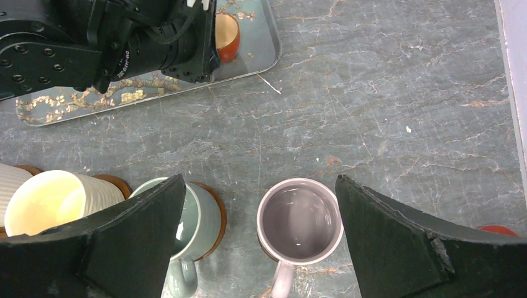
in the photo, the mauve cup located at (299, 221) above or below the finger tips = below
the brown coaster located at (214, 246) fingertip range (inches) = 9.6
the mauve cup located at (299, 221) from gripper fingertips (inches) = 9.3
